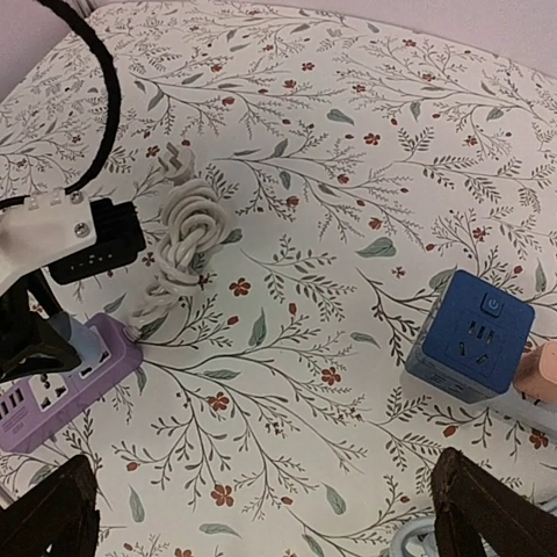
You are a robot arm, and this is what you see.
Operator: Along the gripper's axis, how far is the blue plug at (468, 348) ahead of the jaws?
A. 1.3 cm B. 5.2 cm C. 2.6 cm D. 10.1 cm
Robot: D. 10.1 cm
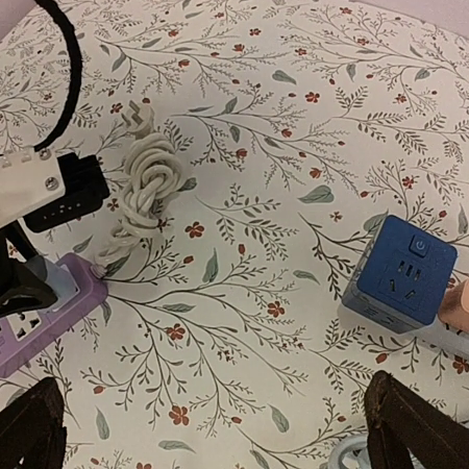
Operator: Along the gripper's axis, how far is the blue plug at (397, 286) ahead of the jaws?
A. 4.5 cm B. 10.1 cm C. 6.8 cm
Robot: B. 10.1 cm
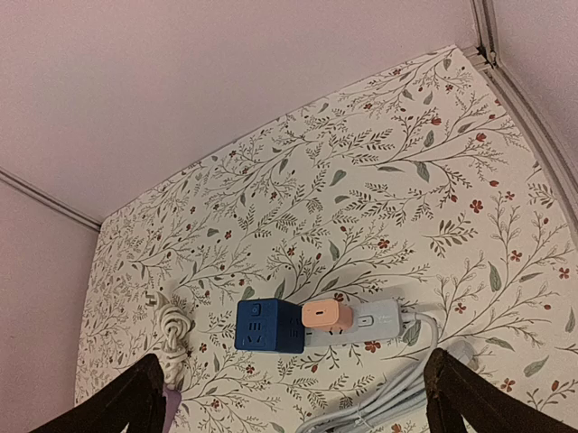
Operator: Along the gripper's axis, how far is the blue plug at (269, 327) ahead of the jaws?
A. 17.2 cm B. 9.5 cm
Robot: A. 17.2 cm
